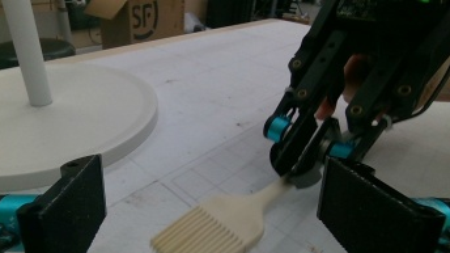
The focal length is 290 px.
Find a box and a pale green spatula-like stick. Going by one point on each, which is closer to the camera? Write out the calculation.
Box: at (136, 21), depth ≈ 174.1 cm
Pale green spatula-like stick: at (209, 237), depth ≈ 12.6 cm
Depths: 12.6 < 174.1
Closer: pale green spatula-like stick
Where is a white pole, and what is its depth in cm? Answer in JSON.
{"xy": [25, 17], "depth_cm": 21.5}
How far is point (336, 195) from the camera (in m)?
0.093
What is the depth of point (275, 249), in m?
0.156
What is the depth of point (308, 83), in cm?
16.8
